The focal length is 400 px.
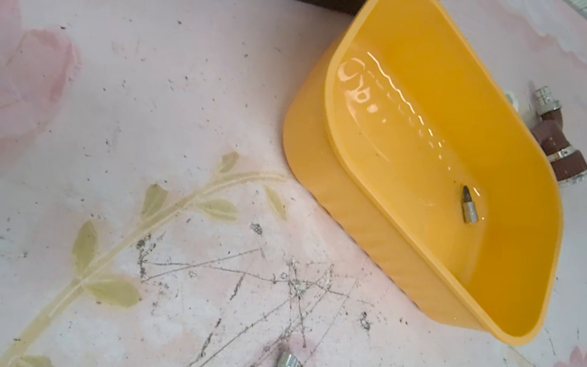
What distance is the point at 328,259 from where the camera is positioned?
299 millimetres

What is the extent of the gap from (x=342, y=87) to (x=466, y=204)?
166 millimetres

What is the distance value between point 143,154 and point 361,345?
0.656 feet

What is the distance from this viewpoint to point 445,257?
37.4 centimetres

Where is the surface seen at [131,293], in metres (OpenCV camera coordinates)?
(-0.090, 0.057, 0.211)

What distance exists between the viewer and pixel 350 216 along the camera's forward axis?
11.02 inches

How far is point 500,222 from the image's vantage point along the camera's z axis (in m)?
0.41

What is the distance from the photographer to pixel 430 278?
0.28 m

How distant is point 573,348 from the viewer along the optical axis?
47.5 centimetres

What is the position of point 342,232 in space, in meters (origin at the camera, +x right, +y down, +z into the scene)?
(0.035, 0.036, 0.311)

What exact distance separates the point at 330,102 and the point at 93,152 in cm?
13.5

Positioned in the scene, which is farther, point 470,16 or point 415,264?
point 470,16

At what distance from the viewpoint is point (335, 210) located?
0.940 feet

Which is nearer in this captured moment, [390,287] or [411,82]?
[390,287]

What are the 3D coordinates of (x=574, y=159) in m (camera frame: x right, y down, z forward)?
(0.300, -0.022, 0.485)

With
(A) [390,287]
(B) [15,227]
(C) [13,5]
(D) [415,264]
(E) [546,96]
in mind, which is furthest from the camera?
(E) [546,96]

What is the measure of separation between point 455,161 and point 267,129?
0.20 meters

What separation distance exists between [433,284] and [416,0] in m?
0.19

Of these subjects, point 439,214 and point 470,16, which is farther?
point 470,16

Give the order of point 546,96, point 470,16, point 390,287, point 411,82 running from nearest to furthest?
point 390,287 < point 411,82 < point 470,16 < point 546,96

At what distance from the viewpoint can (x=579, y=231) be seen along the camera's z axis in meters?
0.54

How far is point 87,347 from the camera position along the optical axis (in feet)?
0.63

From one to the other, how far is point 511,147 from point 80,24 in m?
0.35
